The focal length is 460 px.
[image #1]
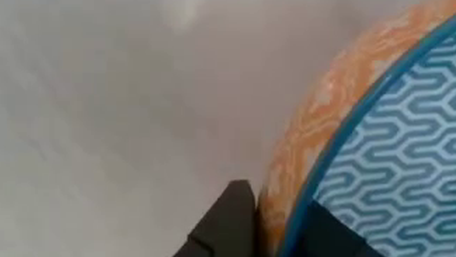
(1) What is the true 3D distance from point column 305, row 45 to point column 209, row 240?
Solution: It's about 10.3 cm.
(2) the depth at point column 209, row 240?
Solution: Point column 209, row 240 sits about 7.3 cm away.
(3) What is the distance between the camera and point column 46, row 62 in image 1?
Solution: 13.7 cm, roughly.
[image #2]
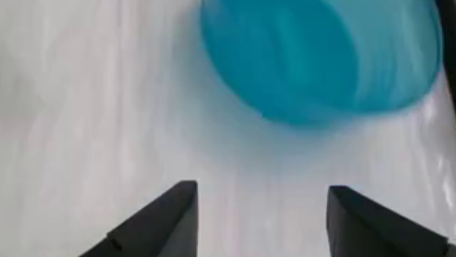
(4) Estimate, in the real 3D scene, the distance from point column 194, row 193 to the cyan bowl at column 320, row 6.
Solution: About 21.4 cm apart.
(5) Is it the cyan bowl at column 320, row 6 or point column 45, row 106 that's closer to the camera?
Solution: Should be point column 45, row 106.
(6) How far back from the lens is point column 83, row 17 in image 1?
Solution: Around 13.6 cm.
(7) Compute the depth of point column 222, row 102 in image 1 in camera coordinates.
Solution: Roughly 15.7 cm.
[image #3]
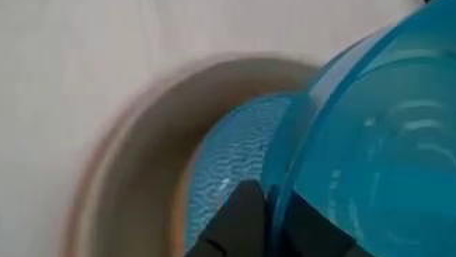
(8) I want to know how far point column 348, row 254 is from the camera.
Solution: The camera is 7.0 cm from point column 348, row 254.
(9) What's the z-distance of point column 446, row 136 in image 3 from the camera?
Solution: Maybe 13.5 cm.
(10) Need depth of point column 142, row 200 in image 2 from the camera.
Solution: Estimated at 19.8 cm.
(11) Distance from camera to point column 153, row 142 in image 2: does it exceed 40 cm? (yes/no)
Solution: No
